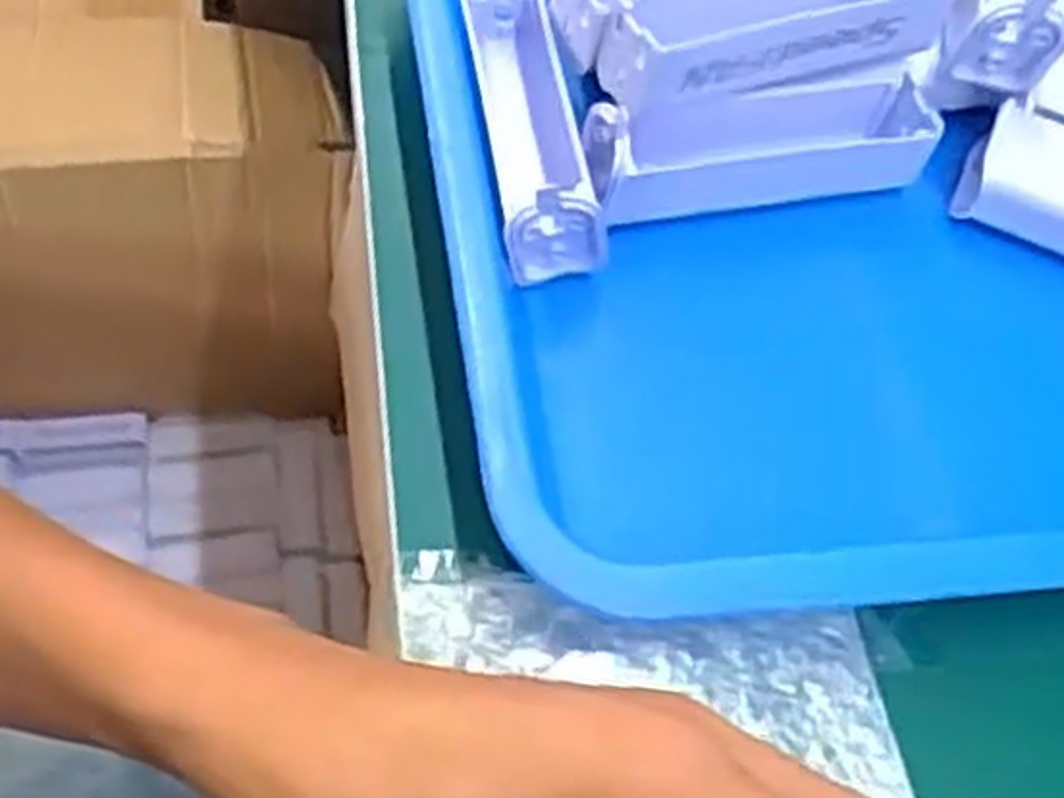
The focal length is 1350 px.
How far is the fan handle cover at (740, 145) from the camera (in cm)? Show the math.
Endpoints: (587, 167), (942, 123)
True size ≈ 10.6 cm
Apparent size = sqrt((942 - 587)^2 + (167 - 123)^2) = 358 px
Distance from the camera = focal length * true size / apparent size = 1350 * 10.6 / 358 = 40.0 cm
